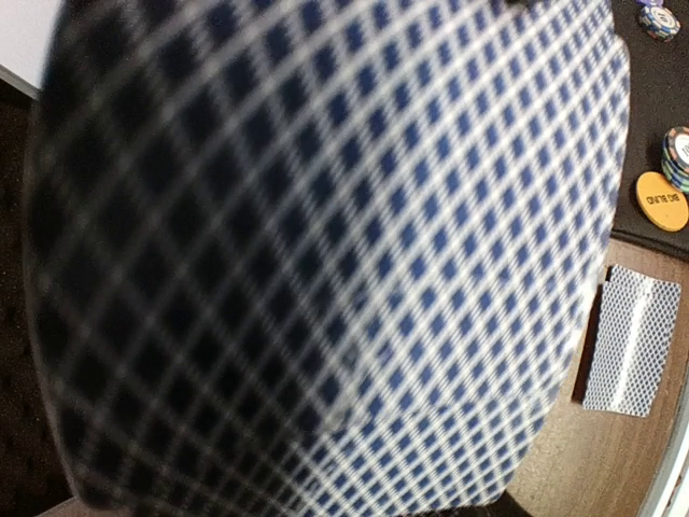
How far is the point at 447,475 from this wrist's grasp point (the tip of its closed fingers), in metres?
0.040

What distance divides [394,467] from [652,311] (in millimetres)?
233

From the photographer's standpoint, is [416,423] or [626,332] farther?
[626,332]

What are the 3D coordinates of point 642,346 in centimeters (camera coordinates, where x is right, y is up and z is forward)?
(19.2, -5.2, 18.5)

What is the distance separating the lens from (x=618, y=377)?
18.7cm

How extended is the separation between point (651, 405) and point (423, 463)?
9.52 inches

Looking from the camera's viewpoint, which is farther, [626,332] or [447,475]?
[626,332]

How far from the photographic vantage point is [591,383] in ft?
0.622

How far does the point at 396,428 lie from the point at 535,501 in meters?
0.223

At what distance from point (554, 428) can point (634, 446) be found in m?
0.072

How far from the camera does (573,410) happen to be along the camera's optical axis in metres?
0.198

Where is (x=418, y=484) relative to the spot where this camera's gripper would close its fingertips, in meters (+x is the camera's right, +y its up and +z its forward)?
(0.011, 0.011, -0.034)

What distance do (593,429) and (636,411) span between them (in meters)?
0.034

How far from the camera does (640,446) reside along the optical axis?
182 mm

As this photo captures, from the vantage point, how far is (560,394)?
20.1cm

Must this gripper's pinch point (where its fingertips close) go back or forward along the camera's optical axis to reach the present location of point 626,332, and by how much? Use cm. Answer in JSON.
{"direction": "forward", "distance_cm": 9.6}

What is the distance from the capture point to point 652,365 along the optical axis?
0.594 ft

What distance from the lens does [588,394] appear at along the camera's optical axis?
0.189 m

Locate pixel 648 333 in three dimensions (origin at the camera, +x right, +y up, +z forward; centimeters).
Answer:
(19.7, -4.3, 18.5)

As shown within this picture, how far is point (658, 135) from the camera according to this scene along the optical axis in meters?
0.203

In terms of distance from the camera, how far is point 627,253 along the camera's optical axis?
0.667ft

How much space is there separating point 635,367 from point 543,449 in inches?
3.28

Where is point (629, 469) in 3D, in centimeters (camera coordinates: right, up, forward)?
(19.7, -14.4, 18.1)
